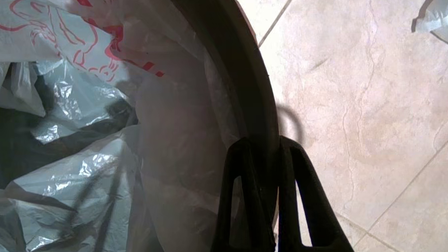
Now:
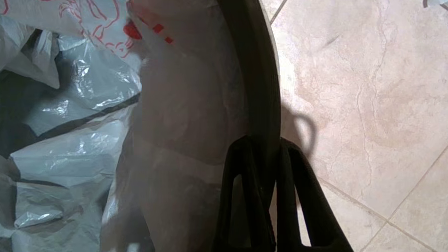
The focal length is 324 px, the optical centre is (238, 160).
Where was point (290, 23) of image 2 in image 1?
[280, 45]
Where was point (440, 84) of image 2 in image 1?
[423, 106]
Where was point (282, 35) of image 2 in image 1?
[271, 58]
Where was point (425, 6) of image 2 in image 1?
[413, 31]
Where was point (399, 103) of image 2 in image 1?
[383, 124]
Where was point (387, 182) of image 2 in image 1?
[368, 197]
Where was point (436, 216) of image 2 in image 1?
[412, 227]
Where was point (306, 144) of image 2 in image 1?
hidden
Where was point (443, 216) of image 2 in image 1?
[419, 227]
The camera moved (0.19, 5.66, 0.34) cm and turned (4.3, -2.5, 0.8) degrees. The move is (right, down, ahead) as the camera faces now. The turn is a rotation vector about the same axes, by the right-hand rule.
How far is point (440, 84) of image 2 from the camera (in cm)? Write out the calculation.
Same point in image 1: (423, 106)
Lens distortion: small
Corrected for the turn = (423, 106) rotated by (-4.3, 2.5, -0.8) degrees = (440, 127)
Shift in y = 127 - 84 = 43 px
Pixels from centre = 127 - 160 = -33 px
Depth = (focal length × move down - pixels from centre × move ahead) / shift = (324 × 5.66 - (-33) × 0.34) / 43 = (1833.84 - (-11.22)) / 43 = 1845.06 / 43 = 42.9 cm
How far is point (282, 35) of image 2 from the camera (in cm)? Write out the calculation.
Same point in image 1: (271, 58)
Lens distortion: small
Corrected for the turn = (271, 58) rotated by (-4.3, 2.5, -0.8) degrees = (283, 83)
Shift in y = 83 - 35 = 48 px
Pixels from centre = 83 - 160 = -77 px
Depth = (focal length × move down - pixels from centre × move ahead) / shift = (324 × 5.66 - (-77) × 0.34) / 48 = (1833.84 - (-26.18)) / 48 = 1860.02 / 48 = 38.8 cm
